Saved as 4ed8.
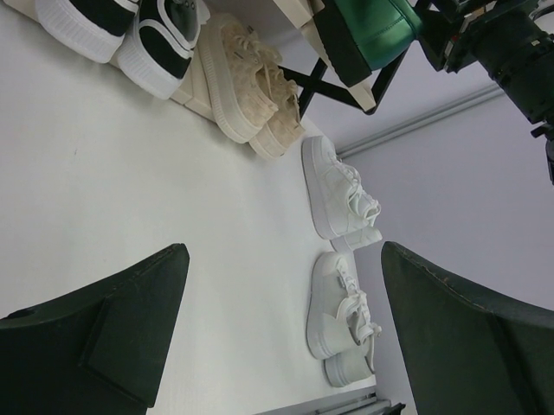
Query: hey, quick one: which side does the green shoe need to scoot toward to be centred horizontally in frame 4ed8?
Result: left
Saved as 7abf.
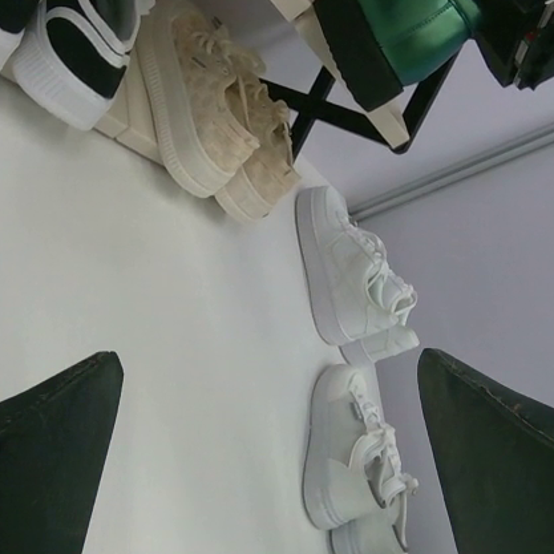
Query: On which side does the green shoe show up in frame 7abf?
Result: right
